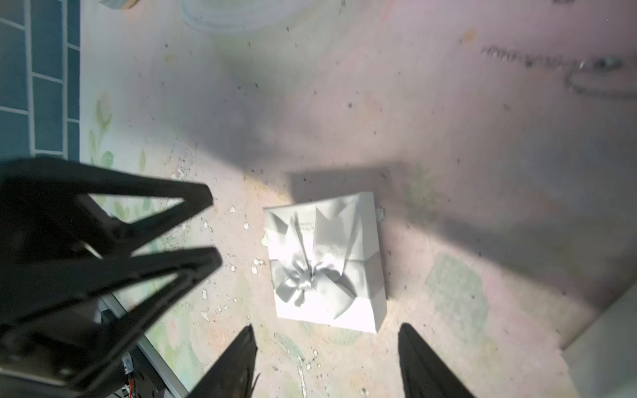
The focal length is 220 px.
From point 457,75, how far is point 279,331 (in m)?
0.226

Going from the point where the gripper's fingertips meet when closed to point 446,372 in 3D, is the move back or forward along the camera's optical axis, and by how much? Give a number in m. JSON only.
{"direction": "back", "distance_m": 0.027}

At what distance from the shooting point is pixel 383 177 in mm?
151

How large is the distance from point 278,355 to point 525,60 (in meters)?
0.264

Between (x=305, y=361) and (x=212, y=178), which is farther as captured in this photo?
(x=212, y=178)

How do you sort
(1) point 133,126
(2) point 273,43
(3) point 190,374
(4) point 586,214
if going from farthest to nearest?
(1) point 133,126, (3) point 190,374, (2) point 273,43, (4) point 586,214

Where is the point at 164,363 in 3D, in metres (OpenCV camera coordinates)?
(-0.227, 0.213, 0.323)

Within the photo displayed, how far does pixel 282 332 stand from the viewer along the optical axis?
0.671ft

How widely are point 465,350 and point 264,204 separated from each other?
0.572ft

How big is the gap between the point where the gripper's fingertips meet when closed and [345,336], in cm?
9.1

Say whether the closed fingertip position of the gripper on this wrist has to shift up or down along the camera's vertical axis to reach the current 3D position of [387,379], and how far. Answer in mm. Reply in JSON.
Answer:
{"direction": "down", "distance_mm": 65}

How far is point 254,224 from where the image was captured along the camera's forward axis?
21.1cm

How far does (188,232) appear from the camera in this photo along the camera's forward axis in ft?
0.869

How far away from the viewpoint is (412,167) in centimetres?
14.2

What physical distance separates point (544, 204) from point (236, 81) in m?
0.241

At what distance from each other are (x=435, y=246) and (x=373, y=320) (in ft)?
0.185

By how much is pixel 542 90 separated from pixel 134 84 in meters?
0.421

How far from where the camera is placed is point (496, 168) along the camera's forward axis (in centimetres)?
12.1

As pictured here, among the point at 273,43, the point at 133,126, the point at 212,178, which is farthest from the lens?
the point at 133,126

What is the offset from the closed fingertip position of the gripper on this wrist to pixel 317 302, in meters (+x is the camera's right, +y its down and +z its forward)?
(-0.003, 0.005, 0.044)

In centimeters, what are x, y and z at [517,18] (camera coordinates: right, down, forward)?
(9.9, -8.9, 11.3)

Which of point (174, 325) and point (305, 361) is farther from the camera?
point (174, 325)

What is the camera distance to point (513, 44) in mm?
115

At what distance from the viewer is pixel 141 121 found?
0.299 m

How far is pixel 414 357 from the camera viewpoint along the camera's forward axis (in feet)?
0.251

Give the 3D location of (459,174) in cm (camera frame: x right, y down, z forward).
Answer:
(8.0, -1.7, 13.0)

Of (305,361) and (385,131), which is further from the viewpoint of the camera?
(305,361)
